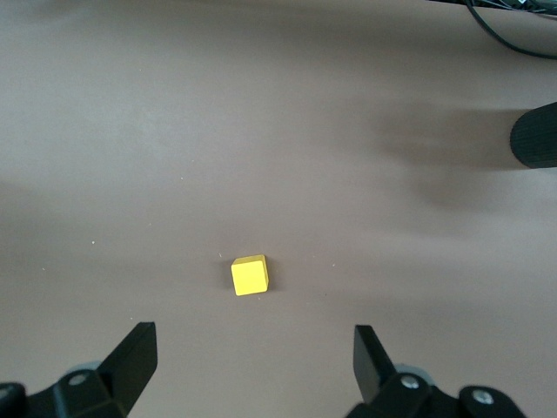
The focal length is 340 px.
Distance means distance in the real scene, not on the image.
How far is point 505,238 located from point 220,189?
477mm

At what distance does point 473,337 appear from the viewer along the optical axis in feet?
1.856

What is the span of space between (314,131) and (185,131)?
0.211m

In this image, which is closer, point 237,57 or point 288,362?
point 237,57

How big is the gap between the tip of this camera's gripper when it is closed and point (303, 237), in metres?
0.400

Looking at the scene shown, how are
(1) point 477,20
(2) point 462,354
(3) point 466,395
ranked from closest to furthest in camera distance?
(3) point 466,395
(1) point 477,20
(2) point 462,354

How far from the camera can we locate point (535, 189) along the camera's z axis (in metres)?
0.543

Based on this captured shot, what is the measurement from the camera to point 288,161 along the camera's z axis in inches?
21.69

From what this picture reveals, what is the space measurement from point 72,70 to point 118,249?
30.4 cm

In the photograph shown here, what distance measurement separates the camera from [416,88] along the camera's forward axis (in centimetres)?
53.6

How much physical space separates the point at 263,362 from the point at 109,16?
2.066ft

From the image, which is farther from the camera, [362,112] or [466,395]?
[362,112]

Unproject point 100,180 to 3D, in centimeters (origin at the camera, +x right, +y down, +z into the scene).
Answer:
(-30.3, -5.0, 56.2)

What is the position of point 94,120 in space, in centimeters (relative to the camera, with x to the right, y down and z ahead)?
(-30.9, -14.9, 55.4)

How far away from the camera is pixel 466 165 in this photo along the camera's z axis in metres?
0.543

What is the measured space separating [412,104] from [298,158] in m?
0.202

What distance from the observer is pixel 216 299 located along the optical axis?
1.881 ft

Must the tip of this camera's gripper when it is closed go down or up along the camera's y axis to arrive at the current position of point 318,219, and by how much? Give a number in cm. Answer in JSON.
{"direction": "up", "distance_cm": 4.4}

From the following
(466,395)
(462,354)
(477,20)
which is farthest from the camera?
(462,354)

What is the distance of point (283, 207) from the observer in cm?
55.7

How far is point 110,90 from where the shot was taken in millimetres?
549

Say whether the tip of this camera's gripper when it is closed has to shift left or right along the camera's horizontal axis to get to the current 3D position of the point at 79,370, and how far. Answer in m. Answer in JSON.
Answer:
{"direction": "left", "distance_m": 0.055}

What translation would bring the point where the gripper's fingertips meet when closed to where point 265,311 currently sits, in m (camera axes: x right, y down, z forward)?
(-0.016, 0.112, 0.409)

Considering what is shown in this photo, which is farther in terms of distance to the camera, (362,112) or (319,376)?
(319,376)

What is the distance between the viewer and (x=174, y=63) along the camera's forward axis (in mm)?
543

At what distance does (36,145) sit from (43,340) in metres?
0.340

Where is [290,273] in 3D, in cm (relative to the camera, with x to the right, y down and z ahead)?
(1.6, 10.5, 56.6)
